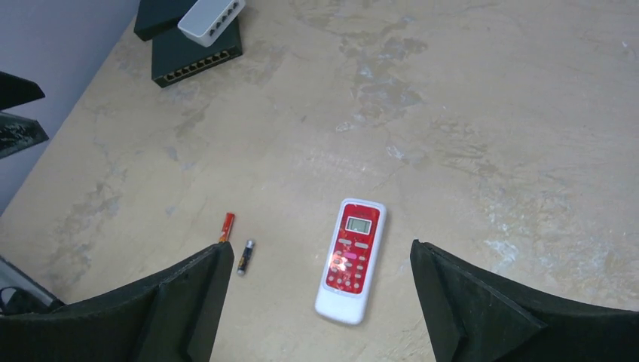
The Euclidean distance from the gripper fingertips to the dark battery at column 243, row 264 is 11.0 in.
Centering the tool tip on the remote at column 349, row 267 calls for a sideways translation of 1.1 in right.
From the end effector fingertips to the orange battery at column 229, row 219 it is 12.1 in.
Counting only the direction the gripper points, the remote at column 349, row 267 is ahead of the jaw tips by 3.8 in.
